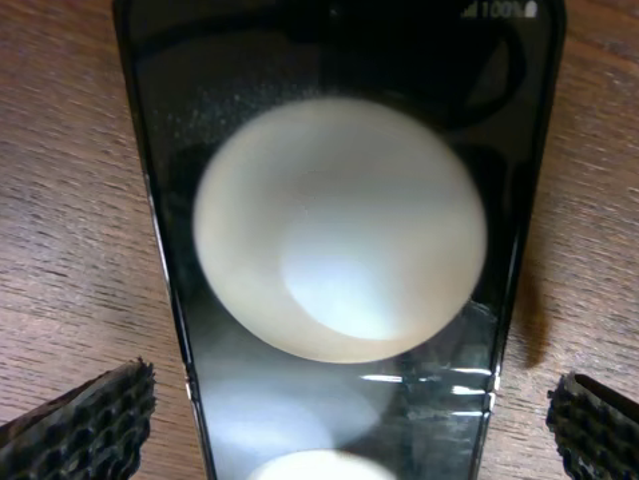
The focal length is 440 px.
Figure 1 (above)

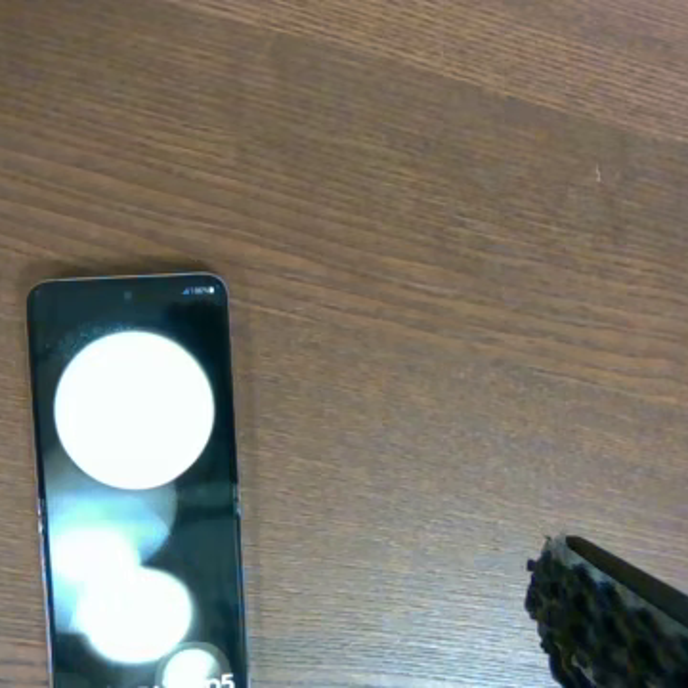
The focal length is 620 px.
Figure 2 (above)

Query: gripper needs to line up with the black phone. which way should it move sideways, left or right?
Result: left
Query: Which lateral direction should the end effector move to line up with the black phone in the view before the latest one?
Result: right
